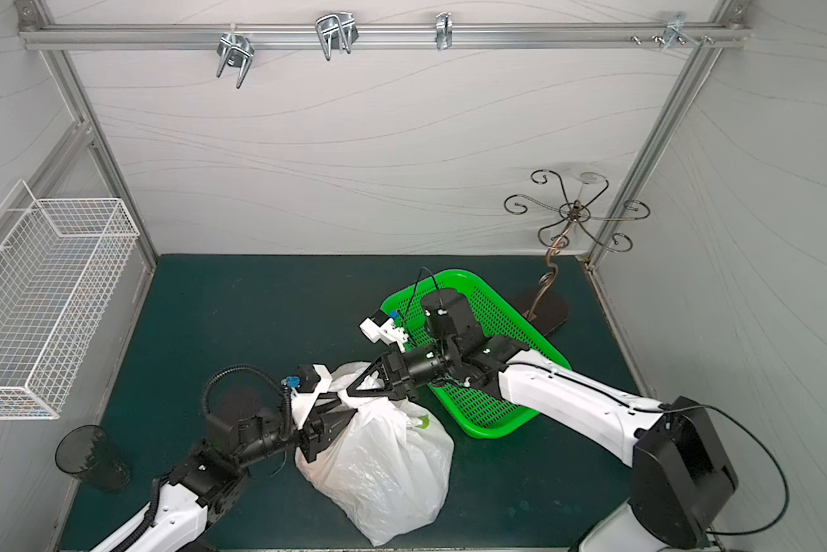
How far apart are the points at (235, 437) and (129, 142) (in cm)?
73.5
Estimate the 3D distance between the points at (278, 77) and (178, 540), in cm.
79.6
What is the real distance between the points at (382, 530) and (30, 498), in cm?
60.2
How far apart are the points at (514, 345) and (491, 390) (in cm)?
7.0
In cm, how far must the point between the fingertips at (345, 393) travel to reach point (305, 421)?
9.0
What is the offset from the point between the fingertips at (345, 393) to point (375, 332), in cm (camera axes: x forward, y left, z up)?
2.4, -4.8, 9.3
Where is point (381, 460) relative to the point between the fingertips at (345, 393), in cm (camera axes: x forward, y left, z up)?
-0.8, -5.5, -10.1
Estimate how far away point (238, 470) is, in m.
0.613
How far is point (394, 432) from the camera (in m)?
0.693
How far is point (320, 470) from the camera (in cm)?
77.9
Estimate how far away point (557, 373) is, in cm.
56.1
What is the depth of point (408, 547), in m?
0.809
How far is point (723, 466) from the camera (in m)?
0.475
